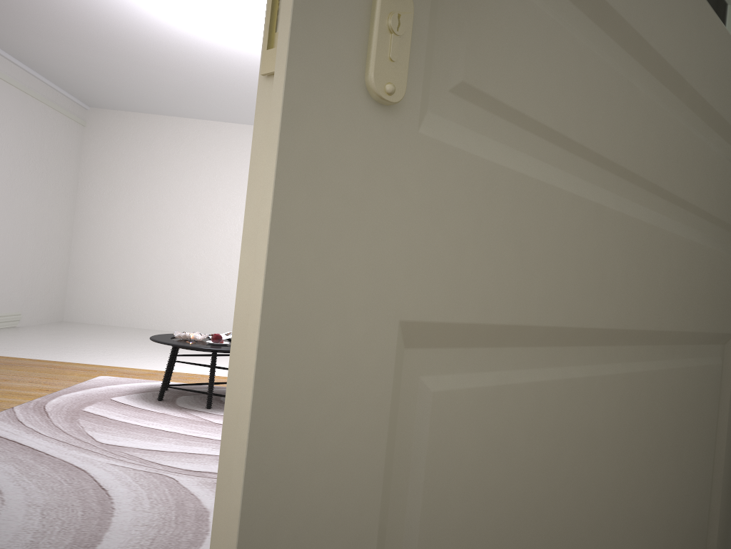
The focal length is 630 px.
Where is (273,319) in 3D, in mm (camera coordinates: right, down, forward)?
(-62, 24, 335)

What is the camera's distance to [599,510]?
691 millimetres

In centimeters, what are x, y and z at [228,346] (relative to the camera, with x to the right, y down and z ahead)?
(-119, 52, 463)

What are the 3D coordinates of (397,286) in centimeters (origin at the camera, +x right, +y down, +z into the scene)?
(0, 1, 41)

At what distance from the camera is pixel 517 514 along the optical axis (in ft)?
1.82

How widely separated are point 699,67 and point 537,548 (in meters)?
0.64

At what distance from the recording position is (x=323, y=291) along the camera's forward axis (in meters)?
0.36

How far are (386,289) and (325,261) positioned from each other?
2.2 inches

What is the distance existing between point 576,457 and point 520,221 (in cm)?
27

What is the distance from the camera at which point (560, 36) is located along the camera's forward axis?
0.56m

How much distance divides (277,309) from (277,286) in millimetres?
12

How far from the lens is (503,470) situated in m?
0.53

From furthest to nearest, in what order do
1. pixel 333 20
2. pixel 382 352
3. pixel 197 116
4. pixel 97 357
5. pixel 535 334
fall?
1. pixel 197 116
2. pixel 97 357
3. pixel 535 334
4. pixel 382 352
5. pixel 333 20

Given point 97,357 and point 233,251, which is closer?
point 97,357

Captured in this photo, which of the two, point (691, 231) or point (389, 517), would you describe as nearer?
point (389, 517)

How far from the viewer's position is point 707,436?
100 cm

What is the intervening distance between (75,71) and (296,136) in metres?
8.60

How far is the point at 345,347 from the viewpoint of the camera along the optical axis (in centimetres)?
38

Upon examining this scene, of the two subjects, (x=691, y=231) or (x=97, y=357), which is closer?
(x=691, y=231)

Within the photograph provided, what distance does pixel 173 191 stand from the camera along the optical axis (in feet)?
31.2

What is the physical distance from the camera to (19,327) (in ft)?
26.8

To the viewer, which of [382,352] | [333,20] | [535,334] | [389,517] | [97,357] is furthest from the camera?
[97,357]

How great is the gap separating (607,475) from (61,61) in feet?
27.1
